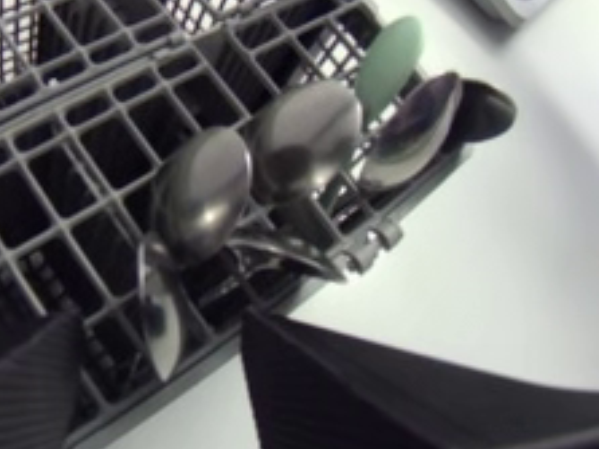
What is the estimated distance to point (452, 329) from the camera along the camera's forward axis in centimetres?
31.1

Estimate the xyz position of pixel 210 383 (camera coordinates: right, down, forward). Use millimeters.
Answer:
(-35, 67, 249)

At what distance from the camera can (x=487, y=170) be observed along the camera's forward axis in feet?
1.196

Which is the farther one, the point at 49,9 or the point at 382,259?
the point at 382,259

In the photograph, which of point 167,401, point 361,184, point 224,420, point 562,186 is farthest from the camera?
point 562,186

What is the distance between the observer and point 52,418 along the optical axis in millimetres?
89

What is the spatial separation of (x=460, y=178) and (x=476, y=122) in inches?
7.75

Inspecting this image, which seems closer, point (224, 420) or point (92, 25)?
point (92, 25)

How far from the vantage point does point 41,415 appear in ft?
0.269

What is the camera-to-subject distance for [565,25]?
0.481 metres

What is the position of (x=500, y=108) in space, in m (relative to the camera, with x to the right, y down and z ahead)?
(0.055, -0.029, 0.156)

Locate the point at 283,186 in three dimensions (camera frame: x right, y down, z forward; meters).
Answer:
(-0.004, -0.009, 0.147)

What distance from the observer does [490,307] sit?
32.7 centimetres

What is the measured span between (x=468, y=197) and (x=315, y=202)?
0.707 feet

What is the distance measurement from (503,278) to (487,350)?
0.045m

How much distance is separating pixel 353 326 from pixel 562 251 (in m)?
0.169

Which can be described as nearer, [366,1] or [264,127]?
[264,127]

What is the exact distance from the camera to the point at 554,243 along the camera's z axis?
1.208 ft

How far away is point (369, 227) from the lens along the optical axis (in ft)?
0.535

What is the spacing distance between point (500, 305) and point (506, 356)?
0.094ft

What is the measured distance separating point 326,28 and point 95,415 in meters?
0.132

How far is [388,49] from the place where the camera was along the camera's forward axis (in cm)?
16.0

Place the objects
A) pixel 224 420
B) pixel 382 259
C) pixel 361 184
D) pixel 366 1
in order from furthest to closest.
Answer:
1. pixel 382 259
2. pixel 224 420
3. pixel 366 1
4. pixel 361 184
